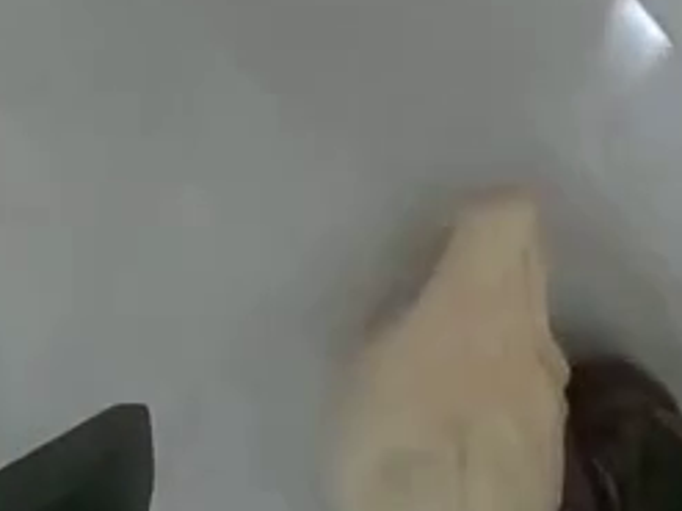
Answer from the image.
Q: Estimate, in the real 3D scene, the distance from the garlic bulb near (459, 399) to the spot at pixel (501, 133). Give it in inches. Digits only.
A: 1.8
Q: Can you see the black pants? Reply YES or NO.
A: NO
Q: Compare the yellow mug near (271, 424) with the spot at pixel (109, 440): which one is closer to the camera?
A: not in the image
